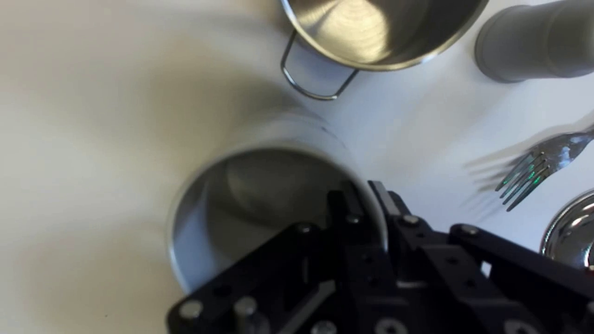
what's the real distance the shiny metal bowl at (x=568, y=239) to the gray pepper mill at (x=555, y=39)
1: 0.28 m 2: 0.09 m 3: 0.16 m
3: 0.16 m
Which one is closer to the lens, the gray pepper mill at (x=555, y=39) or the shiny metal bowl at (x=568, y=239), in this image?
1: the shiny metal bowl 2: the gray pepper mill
2: the gray pepper mill
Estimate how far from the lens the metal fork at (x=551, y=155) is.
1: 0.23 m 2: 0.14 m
1: 0.23 m
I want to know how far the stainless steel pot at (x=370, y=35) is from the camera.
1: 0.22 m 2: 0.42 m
1: 0.22 m
